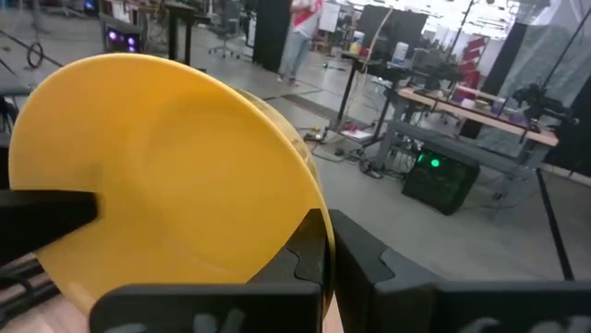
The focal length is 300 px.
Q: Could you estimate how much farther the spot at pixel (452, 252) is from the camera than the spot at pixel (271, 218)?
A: 2.03 m.
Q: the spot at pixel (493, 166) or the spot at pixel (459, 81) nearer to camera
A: The spot at pixel (493, 166).
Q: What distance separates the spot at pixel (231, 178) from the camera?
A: 0.13 m.
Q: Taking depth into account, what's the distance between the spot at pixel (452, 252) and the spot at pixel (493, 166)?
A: 1.05 m.
